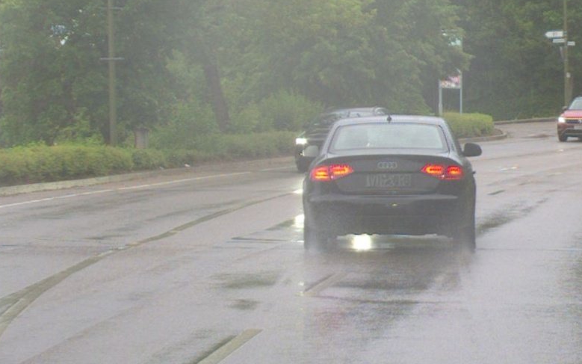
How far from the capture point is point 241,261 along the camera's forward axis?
22901 millimetres

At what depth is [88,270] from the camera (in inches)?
842

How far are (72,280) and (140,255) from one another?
3540 mm

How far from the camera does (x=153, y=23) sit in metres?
60.3

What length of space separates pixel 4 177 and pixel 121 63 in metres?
17.1

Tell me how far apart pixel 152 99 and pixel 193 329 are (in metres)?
42.5

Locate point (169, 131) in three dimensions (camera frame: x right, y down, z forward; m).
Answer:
(-2.79, -1.14, 58.85)

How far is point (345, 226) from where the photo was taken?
25114mm

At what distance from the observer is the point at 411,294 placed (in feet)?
81.8

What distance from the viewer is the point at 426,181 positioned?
2469 centimetres

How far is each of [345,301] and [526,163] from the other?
7.28 ft

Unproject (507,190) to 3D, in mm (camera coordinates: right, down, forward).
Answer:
(2338, 90, 27532)

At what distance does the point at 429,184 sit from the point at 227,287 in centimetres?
543

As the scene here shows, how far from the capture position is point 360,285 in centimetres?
2496

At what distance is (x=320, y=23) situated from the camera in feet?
246

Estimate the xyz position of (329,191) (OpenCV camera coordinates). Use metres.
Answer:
(0.37, 0.10, 24.95)

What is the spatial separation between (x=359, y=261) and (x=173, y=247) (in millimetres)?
2798

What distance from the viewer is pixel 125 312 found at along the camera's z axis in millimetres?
17325
